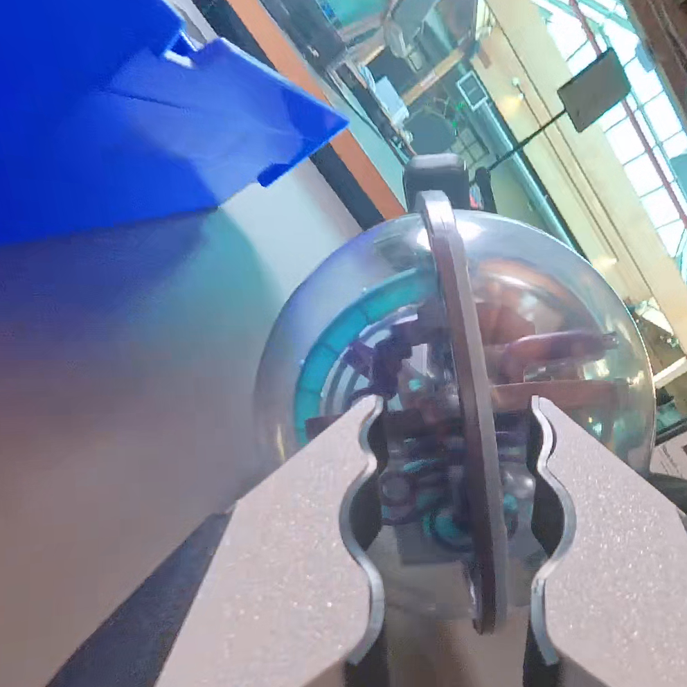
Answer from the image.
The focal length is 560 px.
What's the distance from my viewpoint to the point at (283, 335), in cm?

17.8 cm.

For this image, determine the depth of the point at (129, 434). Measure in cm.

20.0 cm.

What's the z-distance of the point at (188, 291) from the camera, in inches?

11.9 in.

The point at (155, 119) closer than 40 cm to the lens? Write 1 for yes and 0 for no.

1

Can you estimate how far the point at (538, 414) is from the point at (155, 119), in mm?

140 mm.

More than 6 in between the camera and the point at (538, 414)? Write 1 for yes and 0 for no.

0

